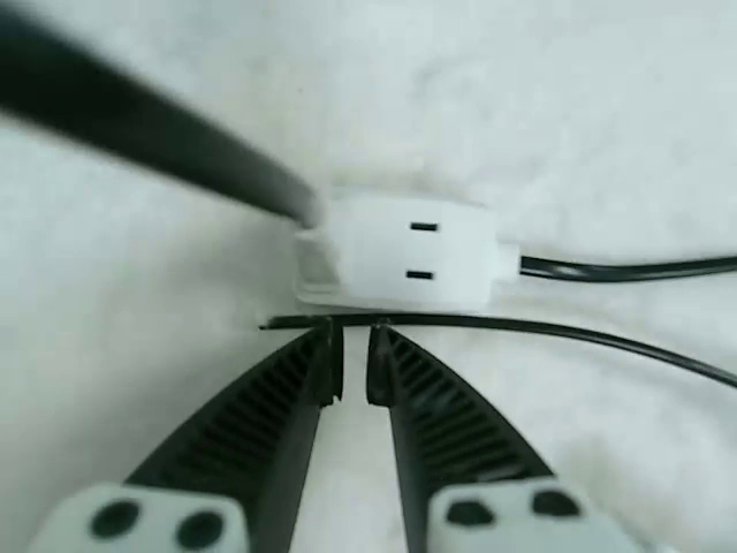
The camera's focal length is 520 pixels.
From the camera, how far is the thin slit at (420, 275)? Tell me briefly. Somewhere near 15.2 cm.
Tell me: the surface at (430, 475) or the surface at (464, 250), which is nearer the camera? Tell me briefly. the surface at (430, 475)
Which of these two is further from the camera: the surface at (374, 21), the surface at (707, 400)? Tell me briefly. The surface at (374, 21), it's more distant.
From this vantage point, how far off is the surface at (228, 438)? Tell me briefly. Its depth is about 9.4 cm.
Tell me the distance from the camera to the surface at (531, 381). Tell me briefly. Maybe 15.0 cm.
